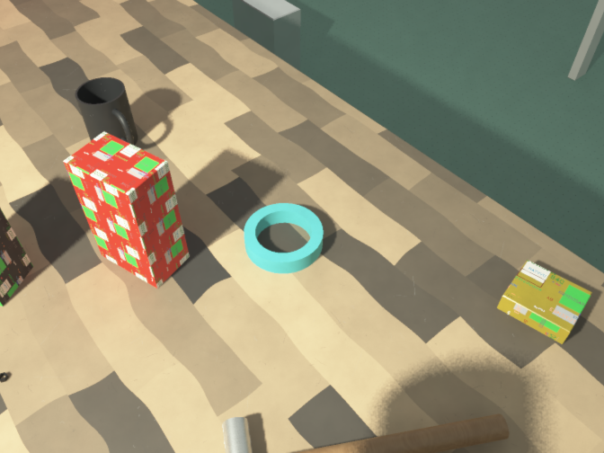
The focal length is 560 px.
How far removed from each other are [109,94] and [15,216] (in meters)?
0.24

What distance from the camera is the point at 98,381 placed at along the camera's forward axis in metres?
0.63

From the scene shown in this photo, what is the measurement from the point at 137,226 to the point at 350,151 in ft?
1.30

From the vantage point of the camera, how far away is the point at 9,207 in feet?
2.67

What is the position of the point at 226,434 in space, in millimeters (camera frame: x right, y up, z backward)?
(-77, -211, -569)

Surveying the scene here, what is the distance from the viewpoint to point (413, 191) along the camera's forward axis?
83.8 centimetres

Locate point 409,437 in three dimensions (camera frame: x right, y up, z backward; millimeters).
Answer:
(107, -210, -565)

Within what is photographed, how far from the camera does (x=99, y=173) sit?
24.16 inches

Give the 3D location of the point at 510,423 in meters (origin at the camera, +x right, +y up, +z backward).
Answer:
(0.219, -0.208, -0.602)

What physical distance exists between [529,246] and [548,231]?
4.422 ft

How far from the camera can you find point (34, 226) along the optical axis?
2.589ft

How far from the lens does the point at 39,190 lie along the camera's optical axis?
83.9cm

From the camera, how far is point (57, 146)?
35.78 inches

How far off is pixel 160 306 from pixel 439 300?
348mm

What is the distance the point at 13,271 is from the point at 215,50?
1.986 ft

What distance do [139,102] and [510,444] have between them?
78.2cm

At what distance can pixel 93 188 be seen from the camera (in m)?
0.63

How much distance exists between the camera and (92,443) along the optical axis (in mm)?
582
